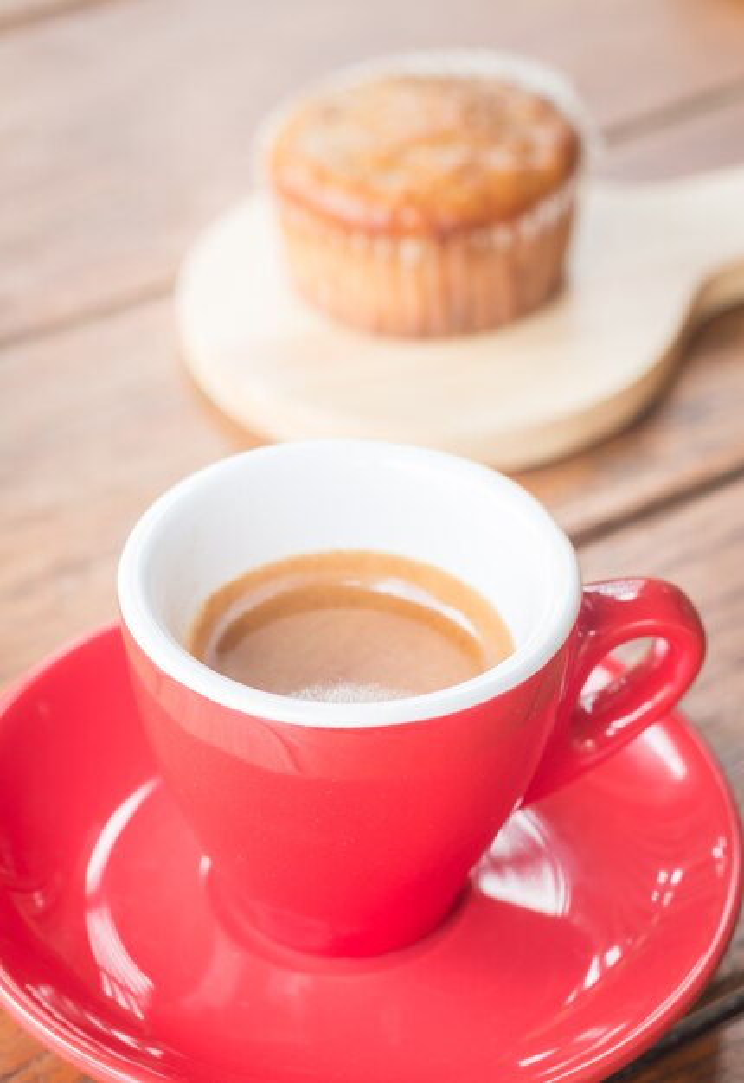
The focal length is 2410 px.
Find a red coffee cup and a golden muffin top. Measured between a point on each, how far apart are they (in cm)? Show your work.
Red coffee cup: at (388, 763), depth ≈ 32.8 cm
Golden muffin top: at (424, 154), depth ≈ 50.9 cm
Difference across the image ≈ 11.2 cm
Depth difference = 50.9 - 32.8 = 18.1 cm
Straight-line distance = √(difference across the image² + depth difference²) = √(11.2² + 18.1²) = 21.3 cm
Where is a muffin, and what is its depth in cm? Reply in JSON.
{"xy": [426, 199], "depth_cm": 50.7}
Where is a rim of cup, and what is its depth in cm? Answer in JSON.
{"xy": [322, 710], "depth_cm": 32.5}
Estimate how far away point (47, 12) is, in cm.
66.9
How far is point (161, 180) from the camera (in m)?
0.581
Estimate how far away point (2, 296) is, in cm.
53.2
